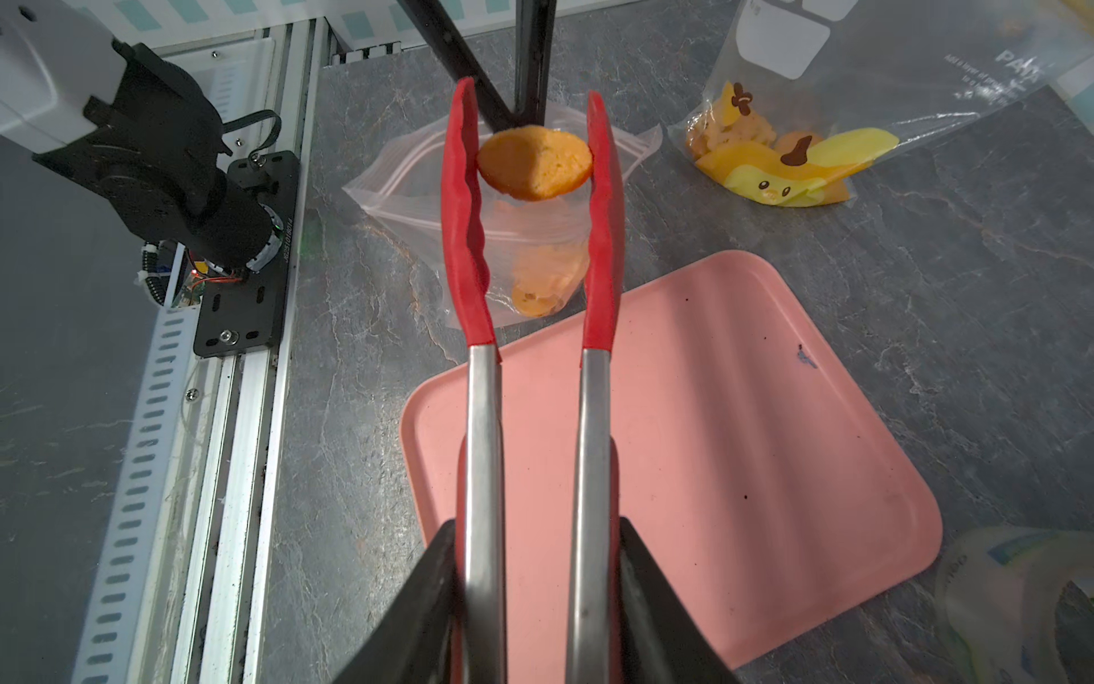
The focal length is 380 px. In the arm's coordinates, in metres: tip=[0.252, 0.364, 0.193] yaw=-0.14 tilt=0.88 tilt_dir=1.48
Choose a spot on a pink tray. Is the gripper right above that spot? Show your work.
Pink tray: at (740, 413)
Going straight down, the gripper lands at: (554, 526)
Error right in the picture ~ 0.132 m
Error up in the picture ~ 0.069 m
Picture right, in the arm's axes = (cos(yaw), sin(yaw)) = (cos(-0.14), sin(-0.14)) = (0.990, -0.140)
Picture up, in the arm's axes = (-sin(yaw), cos(yaw)) = (0.140, 0.990)
Move = error right * picture right + error up * picture up = 0.132 * (0.990, -0.140) + 0.069 * (0.140, 0.990) = (0.140, 0.050) m
Goal = tip + move = (0.252, 0.364) + (0.140, 0.050) = (0.392, 0.414) m
Length of the move = sqrt(0.140**2 + 0.050**2) = 0.149 m
Lined up (within 0.02 m)? 0.149 >= 0.02, so no
